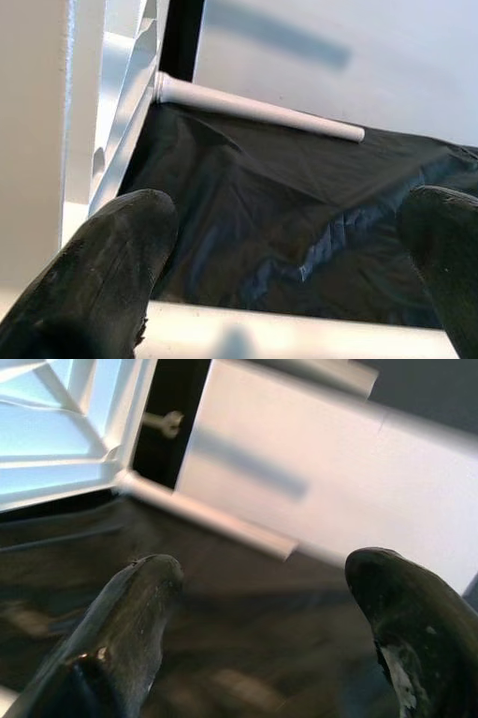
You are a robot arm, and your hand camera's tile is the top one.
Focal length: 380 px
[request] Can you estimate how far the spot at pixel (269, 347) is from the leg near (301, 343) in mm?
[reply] 20
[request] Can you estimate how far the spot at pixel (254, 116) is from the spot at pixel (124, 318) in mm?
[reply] 579
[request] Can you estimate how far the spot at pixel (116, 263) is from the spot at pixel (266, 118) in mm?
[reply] 582
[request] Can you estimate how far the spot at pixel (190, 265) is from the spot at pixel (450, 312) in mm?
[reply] 225
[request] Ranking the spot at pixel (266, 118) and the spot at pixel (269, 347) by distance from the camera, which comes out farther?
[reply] spot at pixel (266, 118)
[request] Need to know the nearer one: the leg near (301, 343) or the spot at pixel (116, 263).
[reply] spot at pixel (116, 263)
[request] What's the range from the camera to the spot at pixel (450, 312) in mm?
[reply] 77
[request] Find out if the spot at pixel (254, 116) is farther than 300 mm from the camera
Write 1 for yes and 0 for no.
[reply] 1
